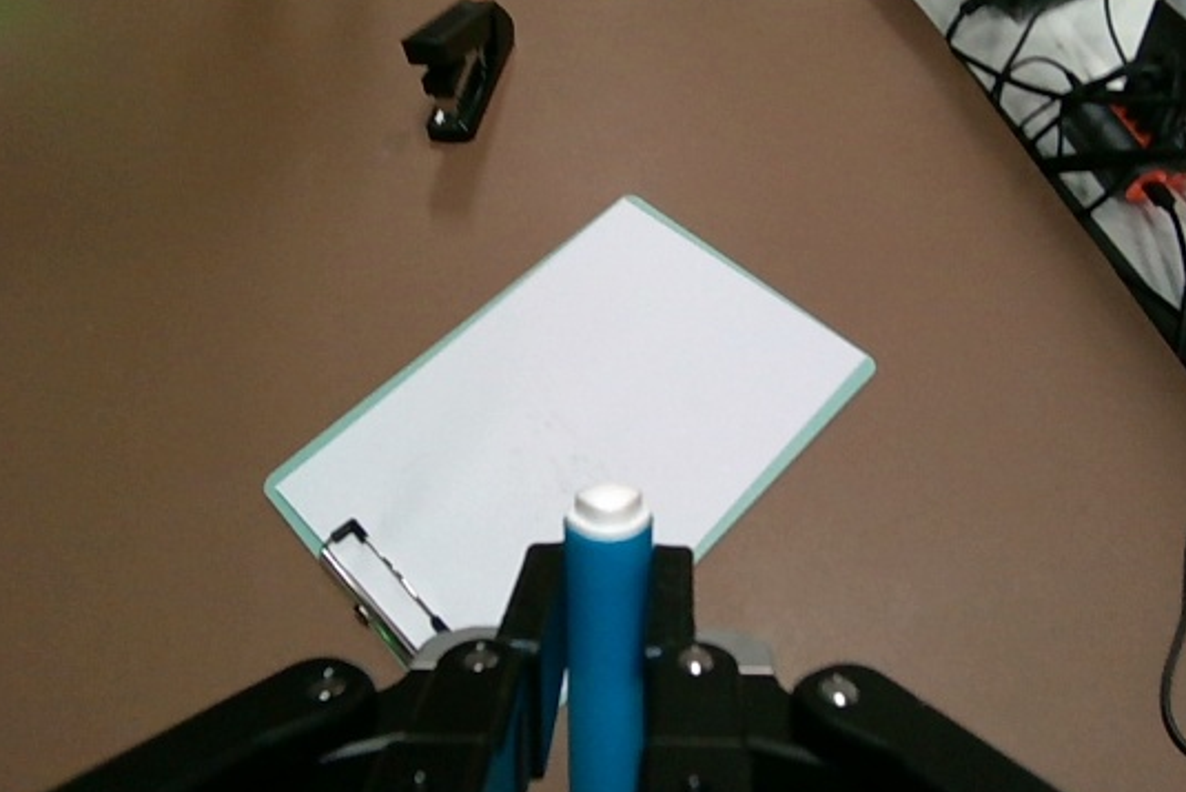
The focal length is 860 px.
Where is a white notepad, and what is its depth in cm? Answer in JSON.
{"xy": [637, 362], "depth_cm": 53.9}
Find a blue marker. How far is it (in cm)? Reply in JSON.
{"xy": [608, 520], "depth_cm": 14.7}
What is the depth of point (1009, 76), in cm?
68.1
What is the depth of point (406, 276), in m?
0.596
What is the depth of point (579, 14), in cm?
76.7
